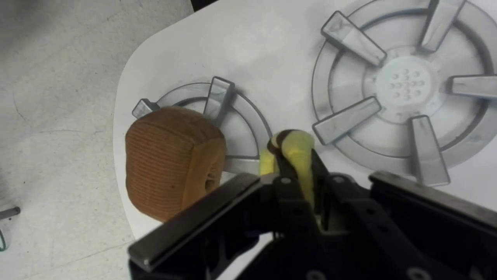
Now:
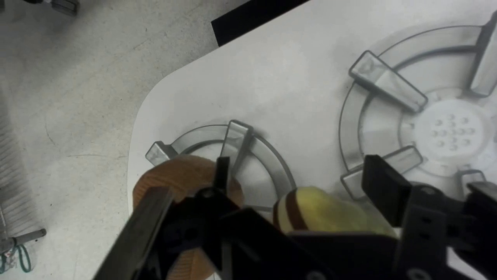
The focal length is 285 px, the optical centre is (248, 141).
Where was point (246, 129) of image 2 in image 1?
[228, 84]
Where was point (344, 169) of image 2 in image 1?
[315, 119]
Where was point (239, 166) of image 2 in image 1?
[222, 120]
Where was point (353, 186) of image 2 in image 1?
[323, 133]
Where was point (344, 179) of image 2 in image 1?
[316, 126]
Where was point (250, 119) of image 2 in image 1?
[231, 78]
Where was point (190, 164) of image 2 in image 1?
[178, 112]
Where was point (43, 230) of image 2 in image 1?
[17, 208]
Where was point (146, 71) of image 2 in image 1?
[121, 44]
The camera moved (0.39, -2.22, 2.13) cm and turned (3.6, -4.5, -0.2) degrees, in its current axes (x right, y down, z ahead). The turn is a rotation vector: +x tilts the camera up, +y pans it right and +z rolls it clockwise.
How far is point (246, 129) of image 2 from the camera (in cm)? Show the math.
Same point in image 1: (228, 84)
Lens distortion: small
Corrected for the turn = (228, 84) rotated by (-3.6, 4.5, 0.2) degrees = (251, 103)
Disparity in y = 103 - 129 = -26 px
Pixels from centre = 103 - 141 = -38 px
Depth = (focal length · move down - pixels from centre · move ahead) / disparity = (285 · (-2.22) - (-38) · 2.13) / (-26) = (-632.7 - (-80.94)) / (-26) = -551.76 / (-26) = 21.2 cm
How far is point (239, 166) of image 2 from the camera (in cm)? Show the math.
Same point in image 1: (222, 120)
Lens distortion: small
Corrected for the turn = (222, 120) rotated by (-3.6, 4.5, 0.2) degrees = (245, 138)
Disparity in y = 138 - 166 = -28 px
Pixels from centre = 138 - 141 = -3 px
Depth = (focal length · move down - pixels from centre · move ahead) / disparity = (285 · (-2.22) - (-3) · 2.13) / (-28) = (-632.7 - (-6.39)) / (-28) = -626.31 / (-28) = 22.4 cm
